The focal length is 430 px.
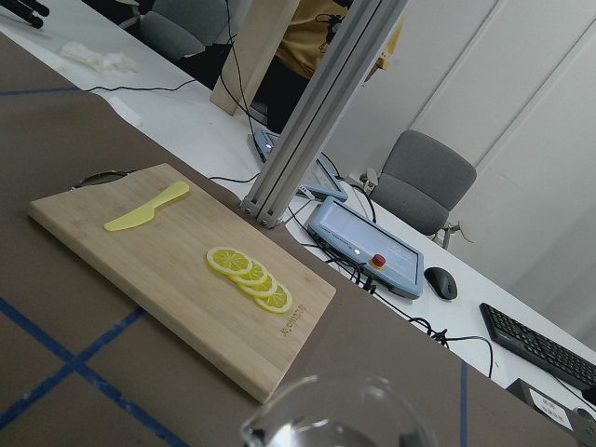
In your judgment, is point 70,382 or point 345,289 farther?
point 345,289

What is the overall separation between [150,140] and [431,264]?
31.85 inches

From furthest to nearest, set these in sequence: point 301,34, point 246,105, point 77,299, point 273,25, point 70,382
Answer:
point 301,34
point 246,105
point 273,25
point 77,299
point 70,382

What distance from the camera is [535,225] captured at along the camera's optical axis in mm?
2386

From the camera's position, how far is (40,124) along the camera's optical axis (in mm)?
616

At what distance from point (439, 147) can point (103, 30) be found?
149.3cm

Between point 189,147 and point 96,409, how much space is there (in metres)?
0.756

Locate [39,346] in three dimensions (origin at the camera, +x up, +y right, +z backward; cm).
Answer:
(-10.6, -22.0, -36.4)

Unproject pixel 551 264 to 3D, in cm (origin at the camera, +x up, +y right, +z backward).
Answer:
(-24.3, 142.6, -242.9)

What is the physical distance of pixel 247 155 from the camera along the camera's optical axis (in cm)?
115.0

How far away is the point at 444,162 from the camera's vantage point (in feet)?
6.841

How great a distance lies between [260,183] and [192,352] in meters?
0.305

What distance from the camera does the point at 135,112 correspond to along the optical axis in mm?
1027

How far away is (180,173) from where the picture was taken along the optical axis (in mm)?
665

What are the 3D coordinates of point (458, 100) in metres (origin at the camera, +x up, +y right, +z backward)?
(0.651, 0.851, -2.299)

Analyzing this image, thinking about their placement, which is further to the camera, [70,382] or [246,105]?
[246,105]

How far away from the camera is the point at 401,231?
4.190 feet

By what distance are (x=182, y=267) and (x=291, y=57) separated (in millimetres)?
1284

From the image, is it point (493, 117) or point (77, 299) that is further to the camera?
point (493, 117)

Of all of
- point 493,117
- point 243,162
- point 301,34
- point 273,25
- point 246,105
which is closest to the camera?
point 243,162

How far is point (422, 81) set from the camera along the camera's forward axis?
2.318 meters

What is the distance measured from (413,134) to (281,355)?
178.5cm

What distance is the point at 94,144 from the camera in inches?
25.33
